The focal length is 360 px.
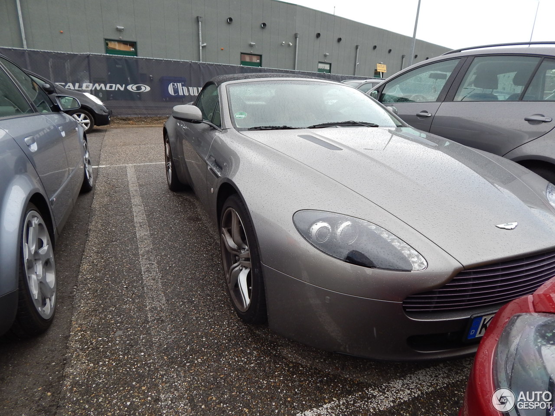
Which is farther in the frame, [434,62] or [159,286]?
[434,62]

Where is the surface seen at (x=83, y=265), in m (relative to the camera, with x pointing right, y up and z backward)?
(-1.42, -0.43, -2.62)

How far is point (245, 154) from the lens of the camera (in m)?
2.14

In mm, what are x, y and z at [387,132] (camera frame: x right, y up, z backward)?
(826, 565, -2680)

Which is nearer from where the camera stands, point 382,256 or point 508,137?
point 382,256

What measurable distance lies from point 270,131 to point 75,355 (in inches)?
69.0

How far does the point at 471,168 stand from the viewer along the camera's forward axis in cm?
205

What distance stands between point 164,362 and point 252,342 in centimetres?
44

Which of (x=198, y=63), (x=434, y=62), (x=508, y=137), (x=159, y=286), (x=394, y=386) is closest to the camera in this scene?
(x=394, y=386)

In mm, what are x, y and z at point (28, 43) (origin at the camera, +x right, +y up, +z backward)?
(-9466, 6236, -13555)

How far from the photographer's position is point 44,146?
2.32 metres

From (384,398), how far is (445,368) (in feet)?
1.36

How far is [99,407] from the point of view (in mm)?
1479

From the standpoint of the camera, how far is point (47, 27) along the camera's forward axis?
13812 millimetres

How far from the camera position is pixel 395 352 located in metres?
1.45

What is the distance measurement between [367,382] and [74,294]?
184cm

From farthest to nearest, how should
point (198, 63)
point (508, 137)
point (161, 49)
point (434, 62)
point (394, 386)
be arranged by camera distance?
point (161, 49) → point (198, 63) → point (434, 62) → point (508, 137) → point (394, 386)

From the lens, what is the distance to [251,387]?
1.60 metres

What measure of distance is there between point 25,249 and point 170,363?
2.93ft

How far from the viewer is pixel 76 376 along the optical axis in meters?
1.64

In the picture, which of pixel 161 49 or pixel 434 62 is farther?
pixel 161 49

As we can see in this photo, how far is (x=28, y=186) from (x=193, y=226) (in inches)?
63.1

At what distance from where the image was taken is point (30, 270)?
179 centimetres
